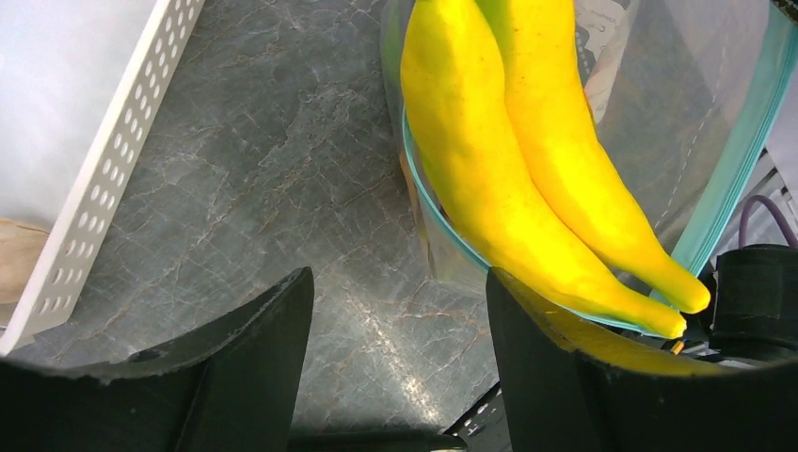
gripper tip distance to the garlic bulb = 0.20 m
